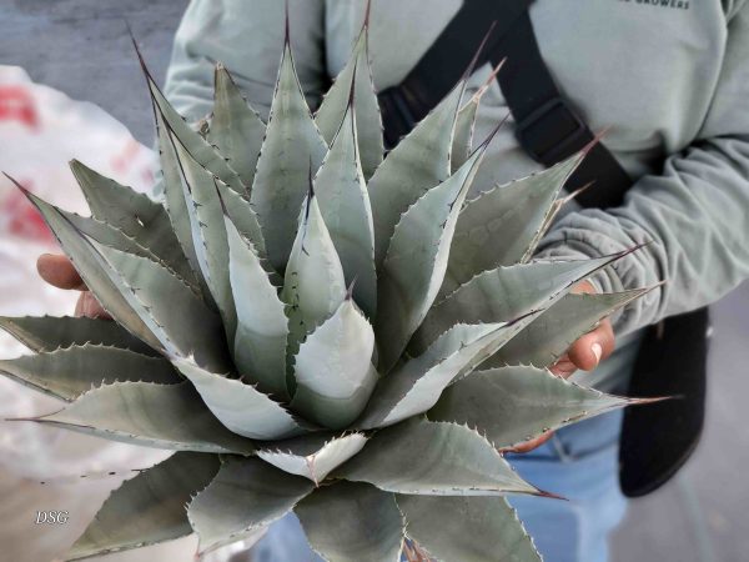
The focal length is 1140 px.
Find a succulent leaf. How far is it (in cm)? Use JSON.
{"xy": [285, 162], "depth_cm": 74.4}
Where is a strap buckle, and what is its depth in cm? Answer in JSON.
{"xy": [551, 131], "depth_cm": 108.1}
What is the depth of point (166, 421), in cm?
68.7
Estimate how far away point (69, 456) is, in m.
1.09
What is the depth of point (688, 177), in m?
1.11
